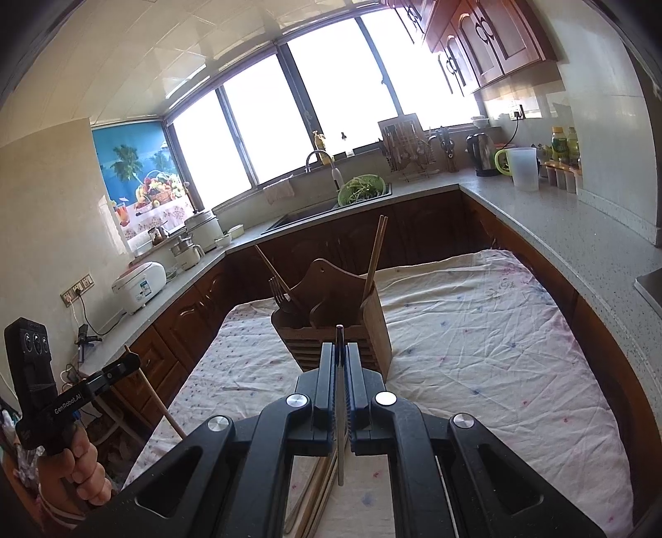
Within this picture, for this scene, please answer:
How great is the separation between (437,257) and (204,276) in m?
1.29

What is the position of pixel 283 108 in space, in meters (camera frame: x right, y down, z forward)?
(-0.424, -1.399, 1.652)

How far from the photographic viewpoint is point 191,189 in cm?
206.9

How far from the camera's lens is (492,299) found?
411 mm

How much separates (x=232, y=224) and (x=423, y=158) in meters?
1.60

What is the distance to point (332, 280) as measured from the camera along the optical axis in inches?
14.33

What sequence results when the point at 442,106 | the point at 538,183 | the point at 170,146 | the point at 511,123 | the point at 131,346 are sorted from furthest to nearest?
the point at 170,146 → the point at 442,106 → the point at 511,123 → the point at 131,346 → the point at 538,183

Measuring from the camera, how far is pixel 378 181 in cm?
139.6

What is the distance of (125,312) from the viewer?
1206 mm

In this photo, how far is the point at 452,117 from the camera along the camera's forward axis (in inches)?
56.01

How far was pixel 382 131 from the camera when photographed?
137.1 cm

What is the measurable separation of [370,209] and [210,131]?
1757mm

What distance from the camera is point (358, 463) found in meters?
0.26

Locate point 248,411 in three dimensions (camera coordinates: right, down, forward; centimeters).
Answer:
(-15.3, 22.0, 38.3)

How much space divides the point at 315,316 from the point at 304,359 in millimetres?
94

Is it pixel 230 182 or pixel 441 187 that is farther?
pixel 230 182

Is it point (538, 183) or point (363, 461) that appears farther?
point (538, 183)

